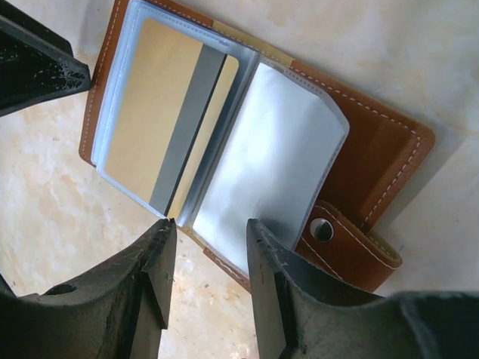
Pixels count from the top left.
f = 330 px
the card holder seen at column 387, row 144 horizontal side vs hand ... Right.
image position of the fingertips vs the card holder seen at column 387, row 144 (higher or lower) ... Lower.
